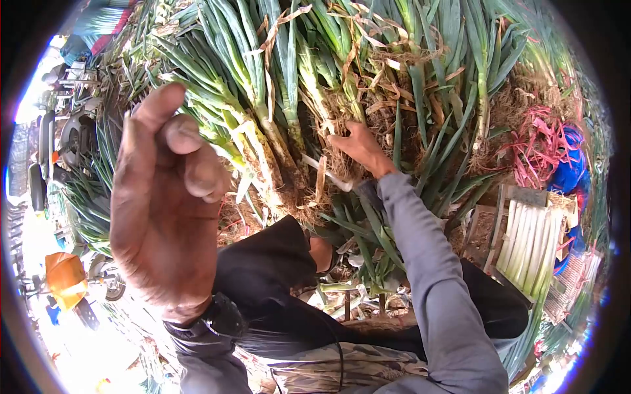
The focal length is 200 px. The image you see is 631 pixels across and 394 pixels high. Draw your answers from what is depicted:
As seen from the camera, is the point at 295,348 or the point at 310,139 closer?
the point at 295,348

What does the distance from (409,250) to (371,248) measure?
246 mm

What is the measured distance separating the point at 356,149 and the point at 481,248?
710 millimetres

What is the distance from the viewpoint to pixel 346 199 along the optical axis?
1.906ft

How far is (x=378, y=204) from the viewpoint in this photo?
0.410 m

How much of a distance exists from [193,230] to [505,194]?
27.73 inches

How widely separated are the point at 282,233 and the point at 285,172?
7.77 inches

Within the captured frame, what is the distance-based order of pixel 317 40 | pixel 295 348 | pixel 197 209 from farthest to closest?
1. pixel 317 40
2. pixel 295 348
3. pixel 197 209

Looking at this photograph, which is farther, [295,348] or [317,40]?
[317,40]

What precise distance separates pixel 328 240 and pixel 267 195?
9.04 inches

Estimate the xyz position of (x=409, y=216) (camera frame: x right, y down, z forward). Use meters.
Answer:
(0.171, 0.023, 0.334)

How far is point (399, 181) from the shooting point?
1.135 feet

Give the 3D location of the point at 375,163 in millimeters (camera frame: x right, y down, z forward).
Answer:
(119, -76, 373)

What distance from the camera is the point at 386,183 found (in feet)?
1.182

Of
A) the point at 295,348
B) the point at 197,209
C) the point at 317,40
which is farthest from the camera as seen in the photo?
the point at 317,40

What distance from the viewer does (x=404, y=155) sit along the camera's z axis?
514 mm

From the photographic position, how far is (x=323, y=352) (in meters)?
0.327

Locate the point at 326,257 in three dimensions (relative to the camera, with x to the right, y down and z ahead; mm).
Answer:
(38, 167, 606)

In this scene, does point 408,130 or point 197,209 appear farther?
point 408,130

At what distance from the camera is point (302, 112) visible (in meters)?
0.580

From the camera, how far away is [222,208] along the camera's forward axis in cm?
67.8

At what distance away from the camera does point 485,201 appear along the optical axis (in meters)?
0.562

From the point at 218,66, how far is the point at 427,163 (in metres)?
0.706
